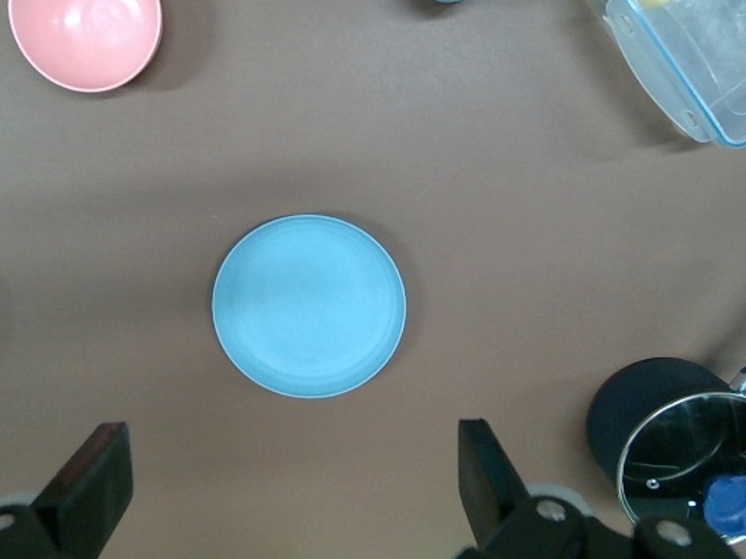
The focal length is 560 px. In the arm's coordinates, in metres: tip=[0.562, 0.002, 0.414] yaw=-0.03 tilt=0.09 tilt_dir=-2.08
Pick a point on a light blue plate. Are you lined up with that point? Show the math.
Light blue plate: pixel (308, 303)
Where the gripper would land: (336, 202)
Offset right in the picture ~ -0.031 m
Offset up in the picture ~ -0.107 m
Picture right, in the arm's axes = (cos(yaw), sin(yaw)) = (cos(-0.03), sin(-0.03)) = (1.000, -0.030)
Picture up, in the arm's axes = (-sin(yaw), cos(yaw)) = (0.030, 1.000)
Move = offset right * picture right + offset up * picture up = -0.031 * (1.000, -0.030) + (-0.107) * (0.030, 1.000) = (-0.034, -0.106) m
New position = tip + move = (0.562, 0.002) + (-0.034, -0.106) = (0.528, -0.104) m
Length of the move = sqrt((-0.034)**2 + (-0.106)**2) = 0.111 m
Lined up (within 0.02 m)? 0.111 >= 0.02, so no
